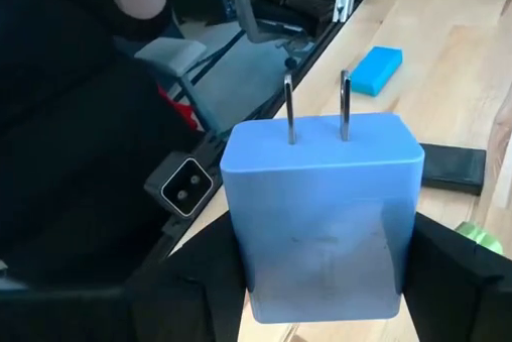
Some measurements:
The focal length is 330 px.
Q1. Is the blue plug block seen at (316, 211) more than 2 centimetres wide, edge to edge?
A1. Yep.

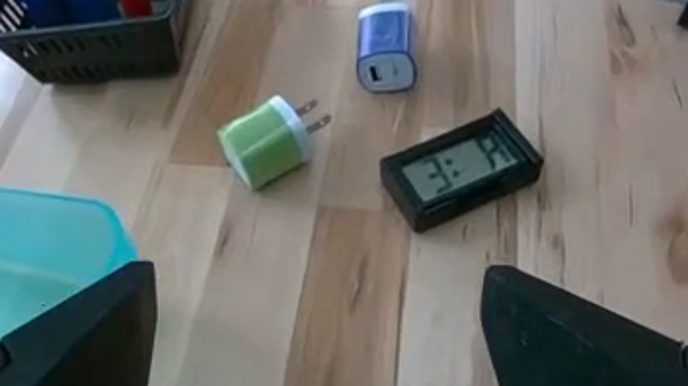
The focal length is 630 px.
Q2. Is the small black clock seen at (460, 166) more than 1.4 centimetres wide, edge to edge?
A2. Yep.

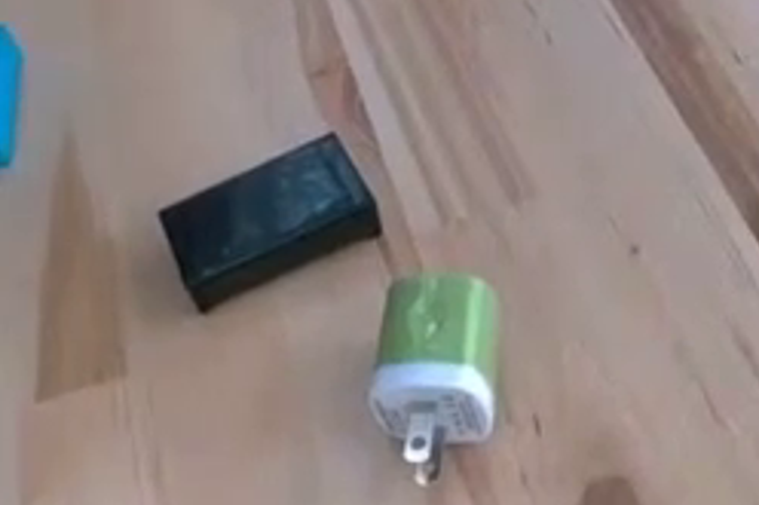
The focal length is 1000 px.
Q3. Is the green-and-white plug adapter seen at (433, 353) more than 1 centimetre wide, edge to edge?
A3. Yep.

